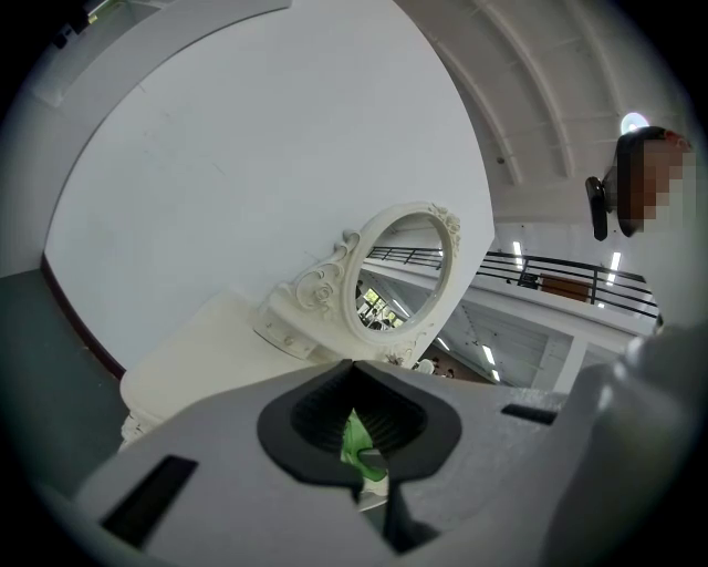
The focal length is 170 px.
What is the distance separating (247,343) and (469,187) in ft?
4.251

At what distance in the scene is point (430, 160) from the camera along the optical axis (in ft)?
2.189

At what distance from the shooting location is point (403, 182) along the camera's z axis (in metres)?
0.631

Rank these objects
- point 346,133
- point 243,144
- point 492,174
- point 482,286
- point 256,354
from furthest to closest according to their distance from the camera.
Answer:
point 492,174 → point 482,286 → point 346,133 → point 243,144 → point 256,354

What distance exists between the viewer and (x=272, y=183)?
44.8cm

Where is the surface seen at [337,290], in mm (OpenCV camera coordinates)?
(-54, 28, 575)

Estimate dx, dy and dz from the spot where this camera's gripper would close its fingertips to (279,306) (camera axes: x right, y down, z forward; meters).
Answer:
(-0.207, 0.010, 0.314)

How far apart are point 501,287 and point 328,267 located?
11.158 feet

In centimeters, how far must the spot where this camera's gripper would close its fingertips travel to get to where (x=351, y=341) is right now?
55.8

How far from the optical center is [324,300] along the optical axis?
54.6 centimetres

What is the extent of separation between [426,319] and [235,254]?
845 mm

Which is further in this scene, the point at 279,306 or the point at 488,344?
the point at 488,344

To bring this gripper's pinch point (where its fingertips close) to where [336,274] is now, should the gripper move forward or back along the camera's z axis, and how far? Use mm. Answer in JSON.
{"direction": "forward", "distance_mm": 449}

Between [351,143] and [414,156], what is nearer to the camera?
[351,143]

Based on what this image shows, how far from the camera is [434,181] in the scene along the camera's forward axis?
698 mm

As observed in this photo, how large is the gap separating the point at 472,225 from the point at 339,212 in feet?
2.877

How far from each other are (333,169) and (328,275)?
1.211 ft

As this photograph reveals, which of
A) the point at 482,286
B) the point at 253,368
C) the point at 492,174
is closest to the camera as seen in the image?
the point at 253,368

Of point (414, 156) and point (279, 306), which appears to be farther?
point (414, 156)

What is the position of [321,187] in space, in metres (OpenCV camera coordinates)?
(-0.108, -0.320, 0.512)

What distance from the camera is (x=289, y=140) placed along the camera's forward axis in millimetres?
430

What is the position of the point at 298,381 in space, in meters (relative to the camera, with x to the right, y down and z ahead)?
(-0.030, 0.054, 0.080)

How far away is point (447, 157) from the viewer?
2.323ft

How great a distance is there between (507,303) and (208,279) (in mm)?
3674

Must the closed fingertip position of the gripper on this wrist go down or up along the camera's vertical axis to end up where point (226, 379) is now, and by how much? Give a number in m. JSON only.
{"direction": "down", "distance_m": 0.098}

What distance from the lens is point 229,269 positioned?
0.450m

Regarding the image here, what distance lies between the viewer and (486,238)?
3.240 feet
